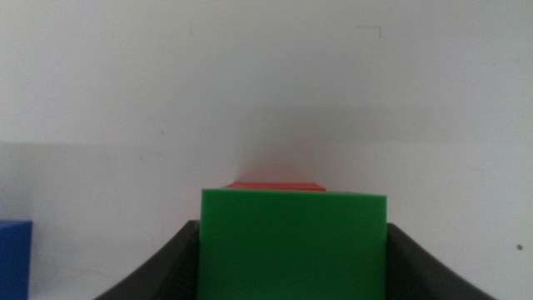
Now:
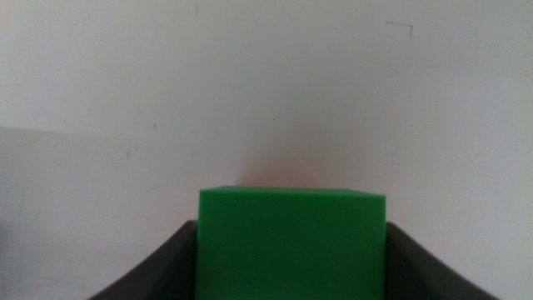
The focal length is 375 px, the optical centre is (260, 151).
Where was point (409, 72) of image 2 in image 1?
[381, 68]
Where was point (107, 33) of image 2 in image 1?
[116, 56]
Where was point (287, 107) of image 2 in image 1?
[276, 108]
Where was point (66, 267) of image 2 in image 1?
[94, 259]
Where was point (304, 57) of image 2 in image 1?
[287, 63]
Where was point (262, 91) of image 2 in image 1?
[253, 95]
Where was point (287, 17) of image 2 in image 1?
[270, 30]
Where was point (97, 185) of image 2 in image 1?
[117, 187]
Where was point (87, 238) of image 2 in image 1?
[111, 233]
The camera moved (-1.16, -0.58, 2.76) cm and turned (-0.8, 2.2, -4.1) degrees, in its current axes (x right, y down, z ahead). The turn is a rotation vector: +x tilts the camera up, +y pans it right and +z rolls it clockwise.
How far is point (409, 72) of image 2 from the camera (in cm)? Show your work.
Match in image 1: (381, 68)
Lens distortion: small
Corrected for the turn = (381, 68) rotated by (0.8, -2.2, 4.1) degrees = (371, 72)
Disparity in x = 371 − 409 = -38 px
Pixels from centre = 371 − 260 = 111 px
Depth = (focal length × move right − pixels from centre × move ahead) / disparity = (375 × (-1.16) − 111 × 2.76) / (-38) = (-435 − 306.36) / (-38) = -741.36 / (-38) = 19.5 cm
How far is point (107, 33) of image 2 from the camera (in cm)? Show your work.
Match in image 1: (116, 56)
Lens distortion: small
Corrected for the turn = (116, 56) rotated by (0.8, -2.2, 4.1) degrees = (106, 38)
Disparity in y = 38 − 33 = 5 px, too small to triangulate
Depth by eye ≈ 19.7 cm
